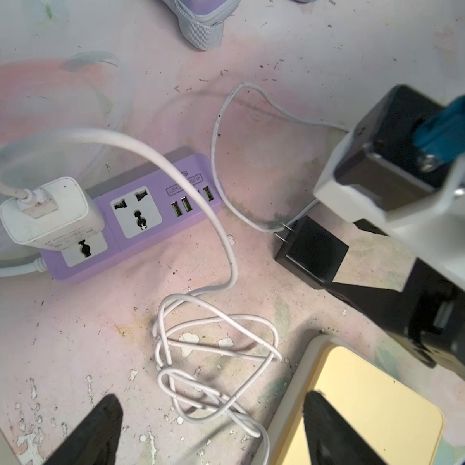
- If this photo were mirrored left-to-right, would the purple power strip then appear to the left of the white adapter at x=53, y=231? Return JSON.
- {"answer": "yes"}
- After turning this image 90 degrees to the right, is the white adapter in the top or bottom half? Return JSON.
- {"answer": "top"}
